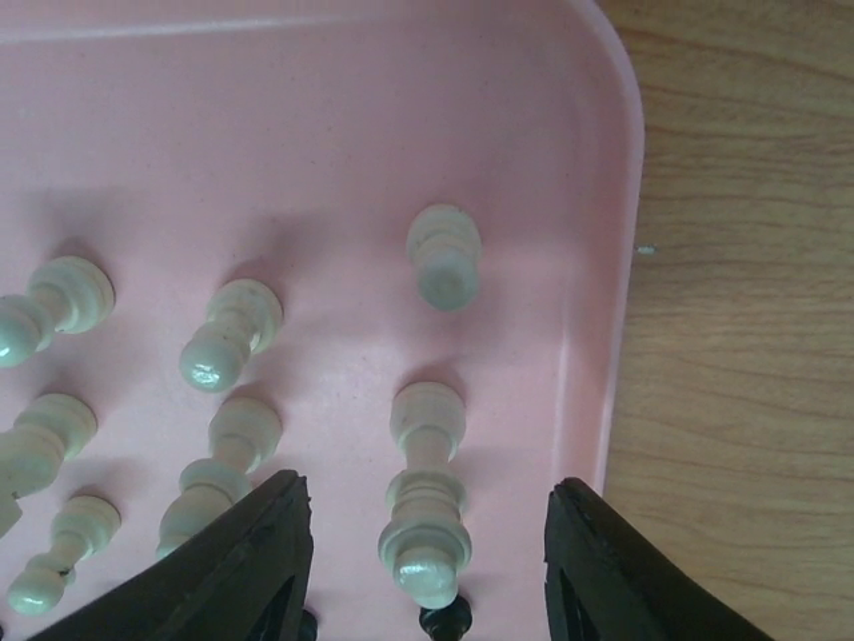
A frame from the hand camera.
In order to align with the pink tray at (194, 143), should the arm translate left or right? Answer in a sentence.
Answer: That's left.
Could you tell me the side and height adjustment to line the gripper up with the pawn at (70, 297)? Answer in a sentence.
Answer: Translate 7 centimetres left and 3 centimetres up.
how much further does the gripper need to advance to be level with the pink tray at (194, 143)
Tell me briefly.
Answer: Estimated 4 centimetres.
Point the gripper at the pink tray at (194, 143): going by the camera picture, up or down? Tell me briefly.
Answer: Looks like up.
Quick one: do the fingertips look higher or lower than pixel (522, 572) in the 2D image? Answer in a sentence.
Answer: The fingertips are higher in the 2D image.
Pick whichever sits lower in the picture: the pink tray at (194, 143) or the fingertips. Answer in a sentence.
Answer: The fingertips are lower in the picture.
